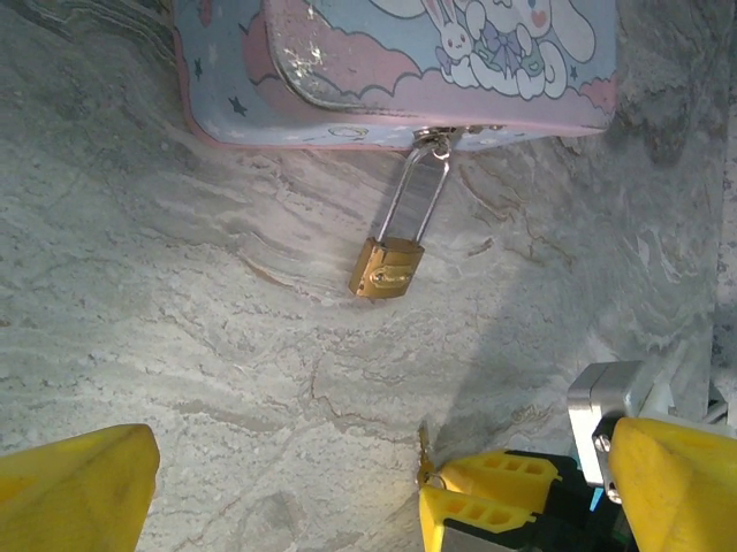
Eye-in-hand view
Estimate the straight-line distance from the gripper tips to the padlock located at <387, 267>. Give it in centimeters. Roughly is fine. 12cm.
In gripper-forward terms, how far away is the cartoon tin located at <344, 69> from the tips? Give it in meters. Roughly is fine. 0.06m.
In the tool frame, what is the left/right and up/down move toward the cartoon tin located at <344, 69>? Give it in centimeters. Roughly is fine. Left 1cm; up 7cm.
